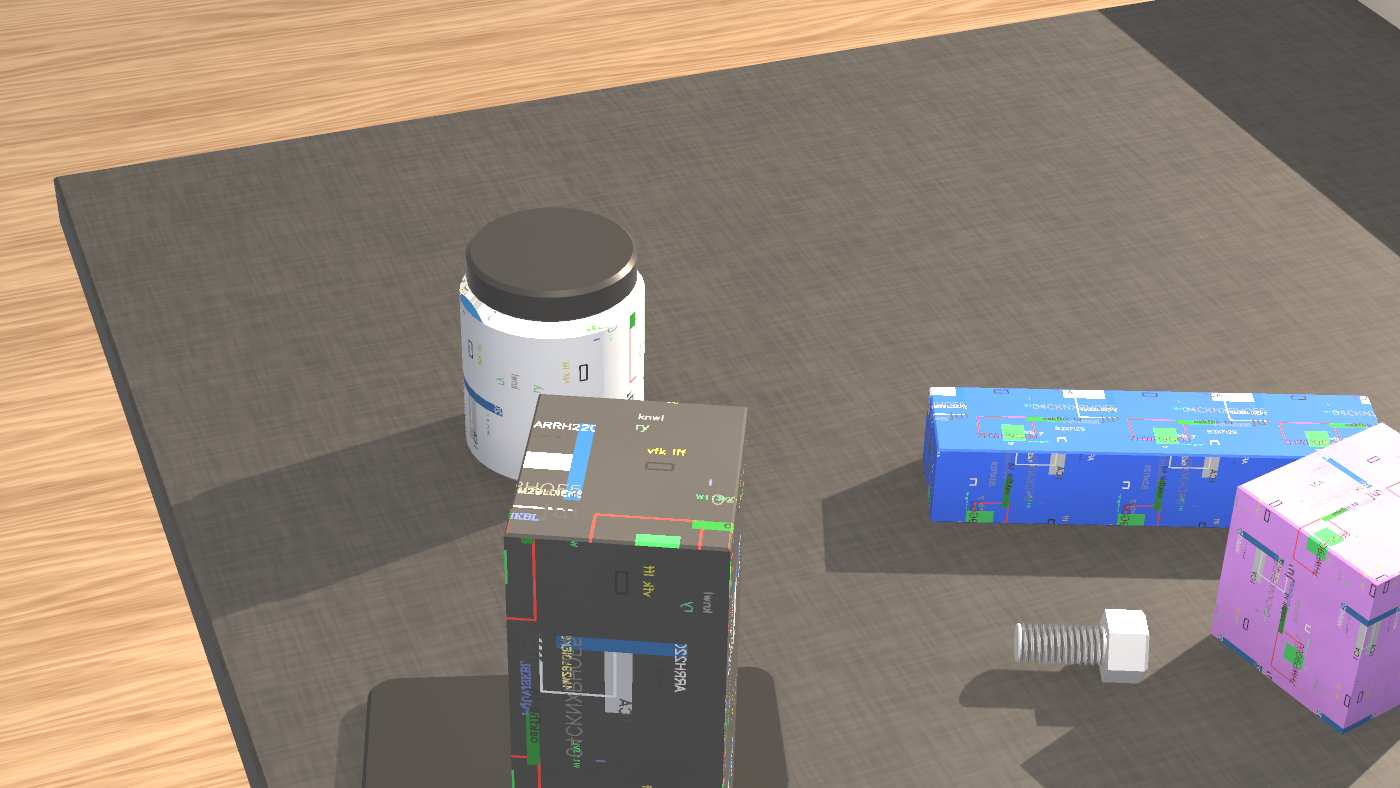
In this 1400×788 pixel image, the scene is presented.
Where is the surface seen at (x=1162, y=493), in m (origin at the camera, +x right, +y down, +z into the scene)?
(0.194, 0.042, 0.988)

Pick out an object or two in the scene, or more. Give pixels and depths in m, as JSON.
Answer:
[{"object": "box", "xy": [1320, 578], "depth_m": 0.875}, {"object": "bolt", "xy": [1091, 645], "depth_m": 0.909}]

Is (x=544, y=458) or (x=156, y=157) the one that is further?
(x=156, y=157)

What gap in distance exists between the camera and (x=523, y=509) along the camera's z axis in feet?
2.226

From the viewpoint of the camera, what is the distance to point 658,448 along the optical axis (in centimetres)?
70.5

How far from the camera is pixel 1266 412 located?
100.3 cm

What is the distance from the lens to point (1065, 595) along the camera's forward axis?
37.76 inches

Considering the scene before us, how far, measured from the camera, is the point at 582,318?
0.967 meters

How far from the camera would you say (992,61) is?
136.2 centimetres

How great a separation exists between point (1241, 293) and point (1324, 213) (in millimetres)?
100

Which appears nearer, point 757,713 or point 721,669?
point 721,669

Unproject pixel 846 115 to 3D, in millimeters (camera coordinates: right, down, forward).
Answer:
(81, -154, 1303)

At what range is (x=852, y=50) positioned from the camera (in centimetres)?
137.0

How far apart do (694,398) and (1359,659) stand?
332 mm

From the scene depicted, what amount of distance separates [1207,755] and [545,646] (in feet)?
1.017

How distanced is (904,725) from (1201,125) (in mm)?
531

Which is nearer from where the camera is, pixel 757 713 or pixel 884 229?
pixel 757 713

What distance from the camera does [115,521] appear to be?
2.010 metres
